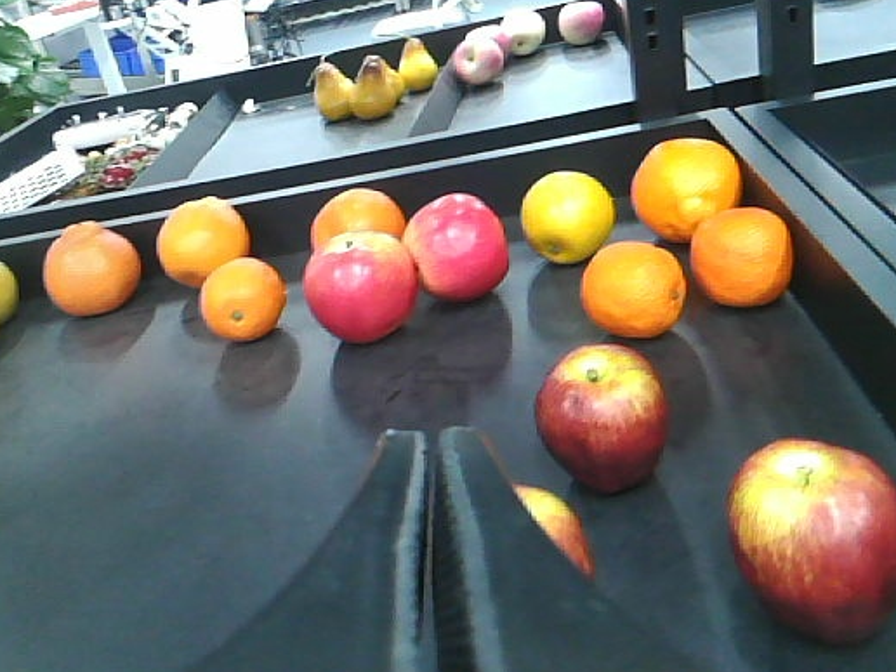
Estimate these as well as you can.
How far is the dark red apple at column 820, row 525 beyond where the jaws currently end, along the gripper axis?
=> About 19.2 centimetres
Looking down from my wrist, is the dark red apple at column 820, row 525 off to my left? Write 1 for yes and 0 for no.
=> 0
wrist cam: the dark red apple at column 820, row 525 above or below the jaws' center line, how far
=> Down by 15.0 centimetres
